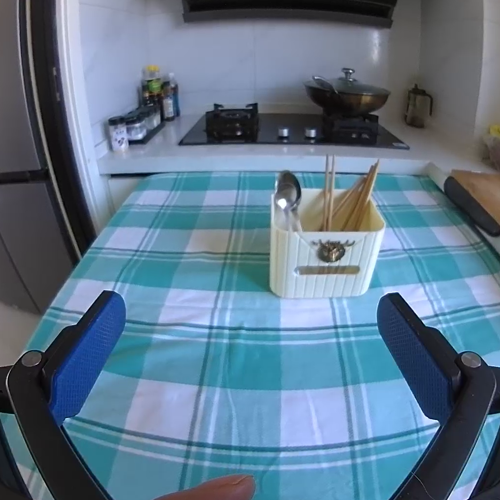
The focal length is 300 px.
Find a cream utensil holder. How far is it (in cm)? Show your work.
Location: (313, 263)
Edges: (270, 243), (381, 244)
Span in the image = √((381 - 270)² + (244 - 243)²) = 111 px
Real span ≈ 15.6 cm
Depth = focal length · real span / span in the image = 300 · 15.6 / 111 = 42.2 cm
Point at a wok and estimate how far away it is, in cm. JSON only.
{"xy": [343, 95], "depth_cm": 89.9}
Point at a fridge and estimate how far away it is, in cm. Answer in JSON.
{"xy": [14, 161], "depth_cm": 80.7}
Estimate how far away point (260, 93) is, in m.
1.295
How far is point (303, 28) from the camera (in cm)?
113.4
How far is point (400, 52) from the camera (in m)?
1.139
